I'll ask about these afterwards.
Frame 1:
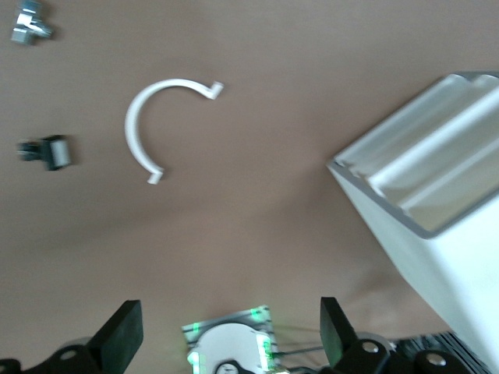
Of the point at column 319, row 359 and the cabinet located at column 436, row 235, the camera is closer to the cabinet located at column 436, row 235.
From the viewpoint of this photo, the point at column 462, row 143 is 40.1 cm away.
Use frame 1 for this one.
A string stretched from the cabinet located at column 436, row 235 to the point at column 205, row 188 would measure 36.5 cm.
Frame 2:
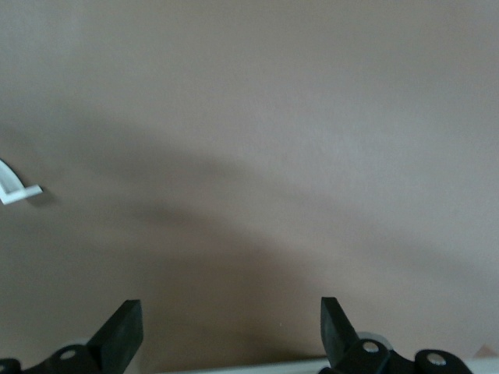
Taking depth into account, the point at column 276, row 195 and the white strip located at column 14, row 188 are 27.1 cm apart.
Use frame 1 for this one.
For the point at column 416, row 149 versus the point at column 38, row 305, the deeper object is the point at column 38, row 305.
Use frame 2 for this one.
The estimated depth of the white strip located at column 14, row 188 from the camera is 30.6 cm.
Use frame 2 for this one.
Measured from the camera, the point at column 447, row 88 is 32.9 cm away.
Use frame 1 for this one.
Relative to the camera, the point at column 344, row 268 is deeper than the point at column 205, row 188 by 12.2 cm.
